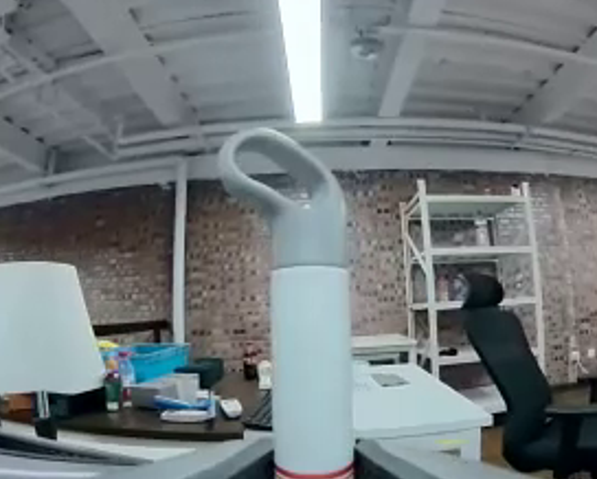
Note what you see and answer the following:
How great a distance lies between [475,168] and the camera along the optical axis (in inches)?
123.53

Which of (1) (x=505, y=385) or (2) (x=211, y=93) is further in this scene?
(2) (x=211, y=93)

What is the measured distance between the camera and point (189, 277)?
10.152ft

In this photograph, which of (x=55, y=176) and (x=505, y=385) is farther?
(x=55, y=176)

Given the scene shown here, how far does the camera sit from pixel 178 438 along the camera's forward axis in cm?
71.1

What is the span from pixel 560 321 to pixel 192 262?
3.81m

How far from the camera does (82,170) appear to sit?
3.22 meters

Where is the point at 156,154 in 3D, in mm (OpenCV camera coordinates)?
(-1432, -870, 3242)

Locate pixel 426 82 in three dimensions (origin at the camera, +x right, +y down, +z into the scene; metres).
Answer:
(1.131, -1.439, 2.757)

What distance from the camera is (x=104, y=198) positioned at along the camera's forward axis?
331.9 cm

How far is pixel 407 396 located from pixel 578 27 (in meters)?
2.94

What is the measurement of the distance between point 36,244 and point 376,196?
3743mm

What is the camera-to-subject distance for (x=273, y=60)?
100.08 inches

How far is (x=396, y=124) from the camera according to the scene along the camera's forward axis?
2.74 meters

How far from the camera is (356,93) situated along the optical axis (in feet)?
9.75

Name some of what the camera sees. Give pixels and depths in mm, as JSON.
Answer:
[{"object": "broom", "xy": [312, 363], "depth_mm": 79}]

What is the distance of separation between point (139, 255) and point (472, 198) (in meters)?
3.11

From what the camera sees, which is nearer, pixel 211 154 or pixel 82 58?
pixel 82 58
